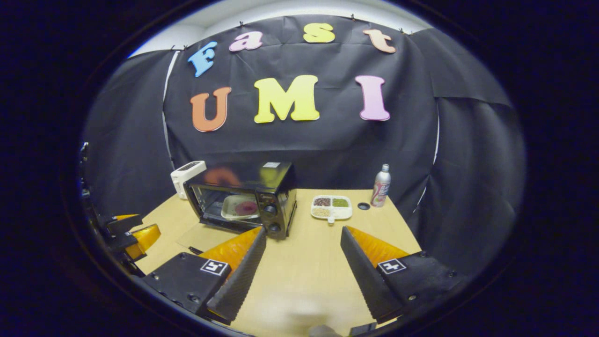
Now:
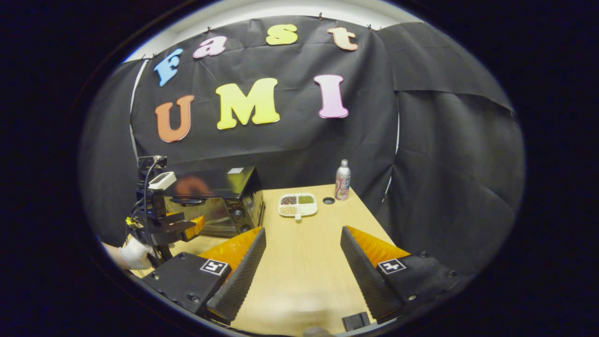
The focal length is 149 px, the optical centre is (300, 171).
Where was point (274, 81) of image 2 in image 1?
[314, 79]
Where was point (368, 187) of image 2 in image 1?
[403, 196]
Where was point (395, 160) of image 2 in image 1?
[432, 169]
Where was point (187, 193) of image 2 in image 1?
[215, 182]
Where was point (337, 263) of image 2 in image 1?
hidden
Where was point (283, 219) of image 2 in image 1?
[315, 221]
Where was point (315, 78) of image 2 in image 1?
[356, 79]
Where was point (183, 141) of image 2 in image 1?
[218, 132]
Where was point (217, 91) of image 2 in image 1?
[255, 84]
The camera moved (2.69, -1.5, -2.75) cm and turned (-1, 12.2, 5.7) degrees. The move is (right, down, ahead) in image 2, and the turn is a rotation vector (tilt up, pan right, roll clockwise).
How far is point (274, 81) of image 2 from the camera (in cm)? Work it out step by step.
In image 1: (314, 79)
Lens distortion: too large to triangulate
Depth ≈ 63.1 cm
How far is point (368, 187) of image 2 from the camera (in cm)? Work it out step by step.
In image 1: (403, 196)
Lens distortion: too large to triangulate
Depth ≈ 89.6 cm
